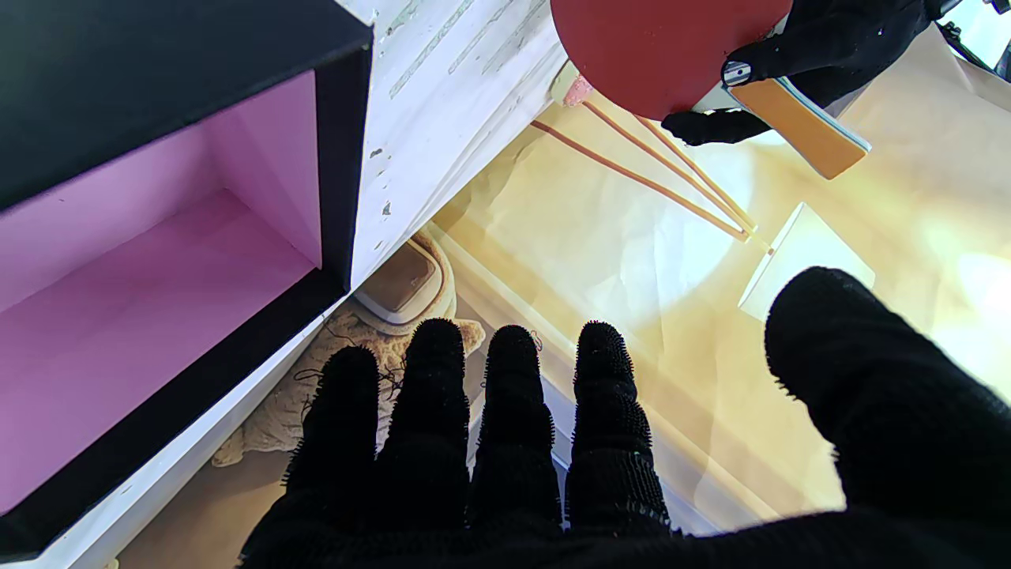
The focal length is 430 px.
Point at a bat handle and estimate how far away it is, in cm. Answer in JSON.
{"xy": [830, 147], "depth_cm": 29.1}
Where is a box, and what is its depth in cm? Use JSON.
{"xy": [184, 101], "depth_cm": 6.8}
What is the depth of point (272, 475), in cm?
47.9
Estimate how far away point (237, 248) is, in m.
0.183
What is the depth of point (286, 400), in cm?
50.0
